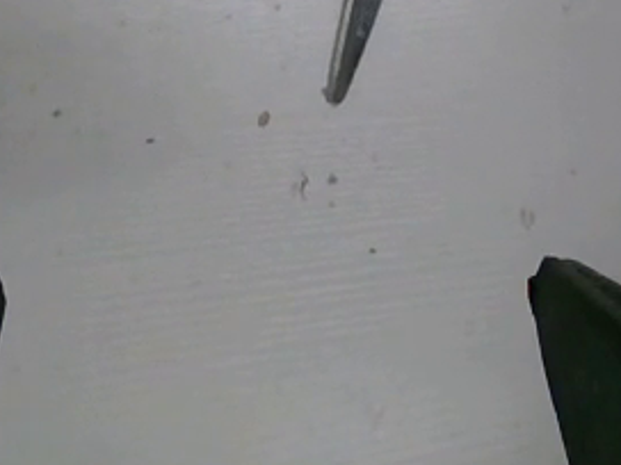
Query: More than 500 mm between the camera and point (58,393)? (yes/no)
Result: no
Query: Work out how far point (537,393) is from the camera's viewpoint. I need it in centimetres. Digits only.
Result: 34.3
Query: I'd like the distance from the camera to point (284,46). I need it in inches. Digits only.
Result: 12.3
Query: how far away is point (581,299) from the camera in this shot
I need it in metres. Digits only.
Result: 0.129
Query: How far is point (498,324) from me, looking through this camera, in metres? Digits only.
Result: 0.338
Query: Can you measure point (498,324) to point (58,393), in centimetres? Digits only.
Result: 16.0
